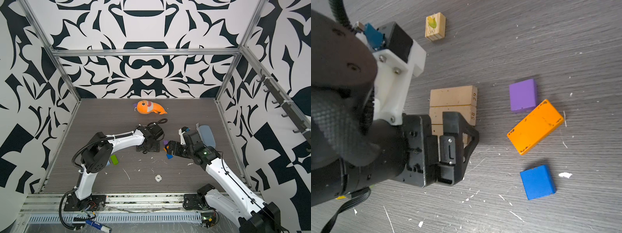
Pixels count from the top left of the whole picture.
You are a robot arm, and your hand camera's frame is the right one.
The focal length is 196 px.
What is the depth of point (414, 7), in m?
0.35
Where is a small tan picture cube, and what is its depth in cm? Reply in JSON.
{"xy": [434, 26], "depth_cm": 30.0}
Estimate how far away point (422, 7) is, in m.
0.34
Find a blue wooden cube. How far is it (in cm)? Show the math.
Pixel: (538, 181)
Edges: (524, 187), (552, 178)
Apparent size = √((552 - 524)² + (187 - 178)²) = 29 px
Actual size ≈ 3.1 cm
Distance from the camera = focal length × actual size / apparent size = 196 × 3.1 / 29 = 21.0 cm
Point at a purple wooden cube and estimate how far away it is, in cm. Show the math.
Pixel: (523, 95)
Edges: (521, 81), (524, 109)
Apparent size = √((524 - 521)² + (109 - 81)²) = 28 px
Actual size ≈ 3.1 cm
Distance from the camera = focal length × actual size / apparent size = 196 × 3.1 / 28 = 21.7 cm
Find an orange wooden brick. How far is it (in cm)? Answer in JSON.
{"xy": [536, 127], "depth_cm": 21.4}
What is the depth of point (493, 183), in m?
0.25
